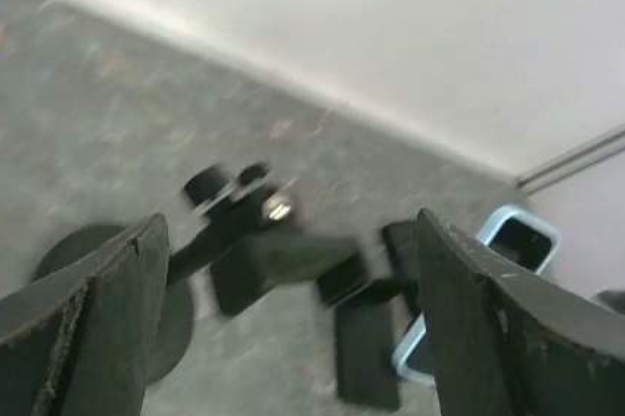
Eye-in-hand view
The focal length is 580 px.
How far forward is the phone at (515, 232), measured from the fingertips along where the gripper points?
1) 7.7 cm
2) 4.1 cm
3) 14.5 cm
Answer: 3
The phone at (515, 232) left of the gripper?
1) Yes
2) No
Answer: 2
